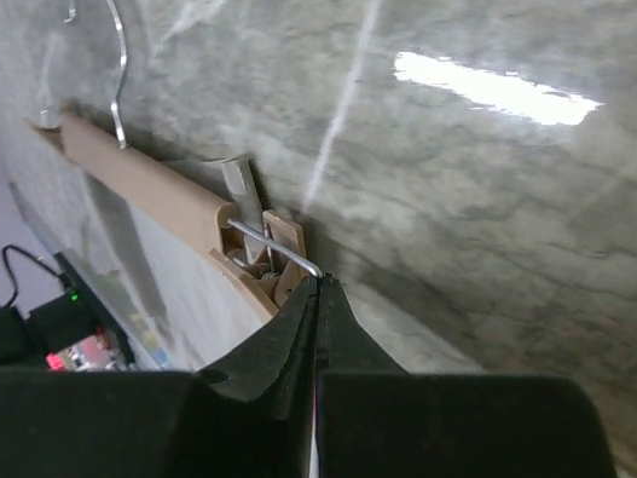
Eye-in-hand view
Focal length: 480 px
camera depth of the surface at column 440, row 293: 13 centimetres
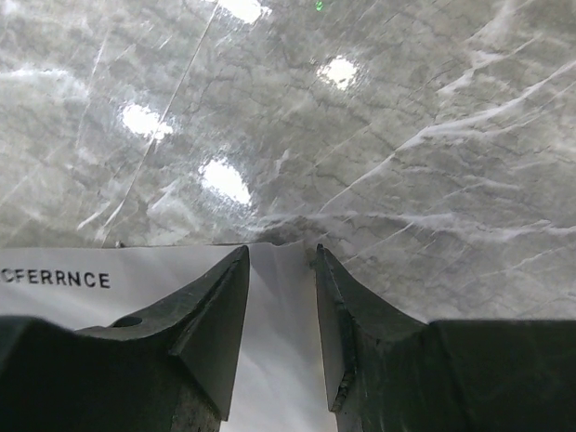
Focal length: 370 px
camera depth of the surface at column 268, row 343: 17 centimetres
